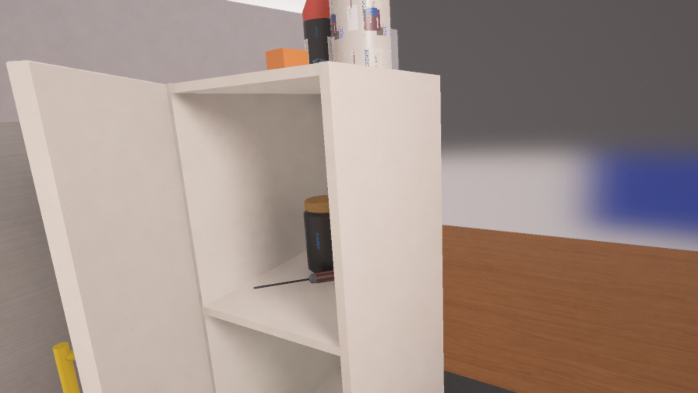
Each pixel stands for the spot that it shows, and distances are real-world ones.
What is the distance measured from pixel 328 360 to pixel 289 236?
0.308 metres

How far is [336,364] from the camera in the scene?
2.803 feet

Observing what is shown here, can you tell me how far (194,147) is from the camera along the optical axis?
51.3 centimetres

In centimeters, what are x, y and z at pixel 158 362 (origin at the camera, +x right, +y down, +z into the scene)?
(-19.6, 17.0, 40.6)

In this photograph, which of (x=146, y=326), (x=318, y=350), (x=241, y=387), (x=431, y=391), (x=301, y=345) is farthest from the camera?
(x=318, y=350)

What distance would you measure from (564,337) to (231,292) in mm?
2585

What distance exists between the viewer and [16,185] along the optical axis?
0.507 meters

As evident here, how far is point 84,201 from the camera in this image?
30.3cm

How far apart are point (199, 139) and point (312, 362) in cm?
49.1

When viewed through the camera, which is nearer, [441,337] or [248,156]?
[248,156]

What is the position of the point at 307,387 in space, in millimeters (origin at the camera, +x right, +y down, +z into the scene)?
(-80, 369, 764)

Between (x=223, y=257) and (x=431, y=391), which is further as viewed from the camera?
(x=431, y=391)

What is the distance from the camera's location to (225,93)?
0.544 metres

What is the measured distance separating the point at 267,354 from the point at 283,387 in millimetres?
90

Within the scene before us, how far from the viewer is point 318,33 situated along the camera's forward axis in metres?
0.589

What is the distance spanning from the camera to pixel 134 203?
0.380 metres

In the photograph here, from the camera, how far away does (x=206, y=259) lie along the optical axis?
0.540m
